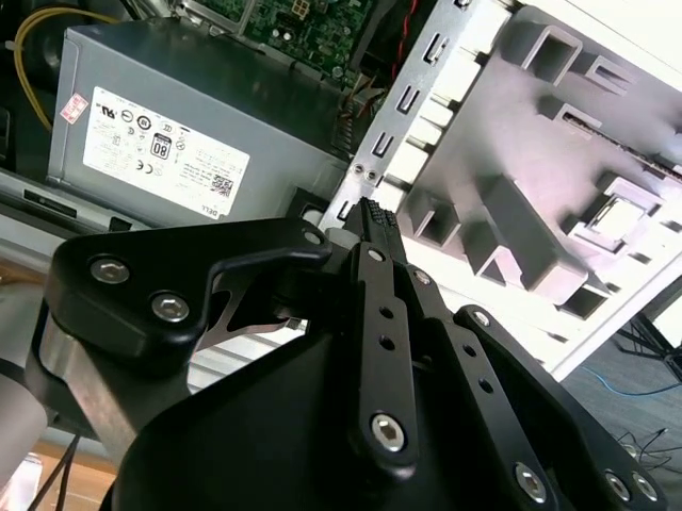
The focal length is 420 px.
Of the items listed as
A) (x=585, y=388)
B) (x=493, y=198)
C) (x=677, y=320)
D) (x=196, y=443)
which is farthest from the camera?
(x=585, y=388)

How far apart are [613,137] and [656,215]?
92 millimetres

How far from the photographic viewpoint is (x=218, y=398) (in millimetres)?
65

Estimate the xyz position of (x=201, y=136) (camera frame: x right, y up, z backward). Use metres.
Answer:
(-0.068, 0.057, -0.206)

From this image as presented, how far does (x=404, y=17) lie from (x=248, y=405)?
17.0 centimetres

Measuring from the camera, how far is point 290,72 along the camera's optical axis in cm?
31.3

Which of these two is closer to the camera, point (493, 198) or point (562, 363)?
point (493, 198)

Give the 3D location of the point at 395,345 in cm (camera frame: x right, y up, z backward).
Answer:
(1.1, -1.8, -8.4)

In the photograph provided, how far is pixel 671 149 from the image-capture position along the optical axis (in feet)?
1.142

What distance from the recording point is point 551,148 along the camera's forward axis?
1.158ft

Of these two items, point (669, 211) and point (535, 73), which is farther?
point (669, 211)

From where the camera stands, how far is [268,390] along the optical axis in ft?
0.230

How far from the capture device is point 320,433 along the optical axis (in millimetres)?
66

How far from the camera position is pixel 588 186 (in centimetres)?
36.9

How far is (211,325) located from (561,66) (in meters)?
0.302

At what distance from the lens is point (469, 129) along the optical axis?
1.145 ft

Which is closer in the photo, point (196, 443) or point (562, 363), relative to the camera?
point (196, 443)

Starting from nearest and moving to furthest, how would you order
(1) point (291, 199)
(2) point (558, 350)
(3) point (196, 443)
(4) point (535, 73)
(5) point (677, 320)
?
(3) point (196, 443)
(1) point (291, 199)
(4) point (535, 73)
(2) point (558, 350)
(5) point (677, 320)

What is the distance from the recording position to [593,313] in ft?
1.294

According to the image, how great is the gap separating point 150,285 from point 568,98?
0.358 metres

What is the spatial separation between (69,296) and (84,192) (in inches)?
7.23

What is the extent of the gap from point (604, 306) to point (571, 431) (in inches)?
16.90

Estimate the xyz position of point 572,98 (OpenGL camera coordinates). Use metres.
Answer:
(0.185, 0.123, -0.331)
